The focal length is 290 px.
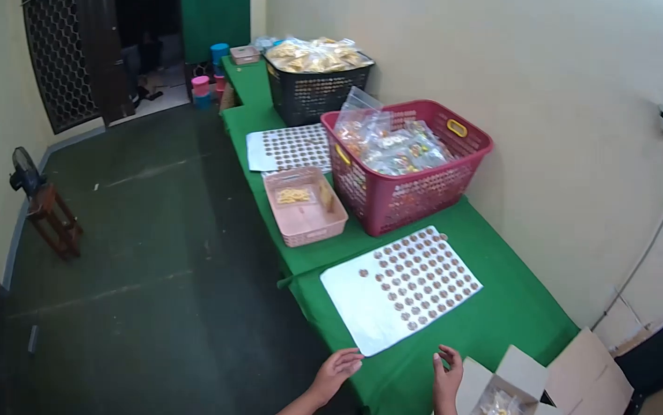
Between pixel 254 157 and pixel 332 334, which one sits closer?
pixel 332 334

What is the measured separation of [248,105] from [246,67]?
0.678 meters

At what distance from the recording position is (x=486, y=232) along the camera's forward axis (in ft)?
3.367

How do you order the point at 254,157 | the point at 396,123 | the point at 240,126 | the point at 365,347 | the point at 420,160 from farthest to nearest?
1. the point at 240,126
2. the point at 254,157
3. the point at 396,123
4. the point at 420,160
5. the point at 365,347

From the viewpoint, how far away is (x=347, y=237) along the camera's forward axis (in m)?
0.988

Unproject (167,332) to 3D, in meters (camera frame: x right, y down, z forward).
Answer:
(-0.987, 0.776, 1.417)

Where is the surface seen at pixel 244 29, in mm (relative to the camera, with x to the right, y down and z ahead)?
(-1043, -2042, 2777)

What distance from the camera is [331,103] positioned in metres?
1.466

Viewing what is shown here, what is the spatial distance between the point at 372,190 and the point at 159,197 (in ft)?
6.195

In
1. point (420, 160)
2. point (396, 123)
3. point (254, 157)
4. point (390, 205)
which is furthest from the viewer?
point (254, 157)

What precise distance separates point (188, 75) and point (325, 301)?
3231mm

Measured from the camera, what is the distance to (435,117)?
1.162 metres

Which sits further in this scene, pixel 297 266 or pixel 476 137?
pixel 476 137

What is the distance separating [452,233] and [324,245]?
0.494m

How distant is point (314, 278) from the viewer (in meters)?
0.886

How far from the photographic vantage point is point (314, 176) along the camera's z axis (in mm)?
1192

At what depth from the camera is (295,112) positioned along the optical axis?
1440 millimetres

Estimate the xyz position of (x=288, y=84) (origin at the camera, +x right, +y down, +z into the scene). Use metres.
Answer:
(-0.212, -0.595, 1.296)

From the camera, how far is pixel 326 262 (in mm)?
913

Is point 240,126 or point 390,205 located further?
point 240,126

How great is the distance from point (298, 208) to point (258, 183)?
22.9 cm

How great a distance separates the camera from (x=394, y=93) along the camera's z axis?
209.4cm

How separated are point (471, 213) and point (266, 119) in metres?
1.172
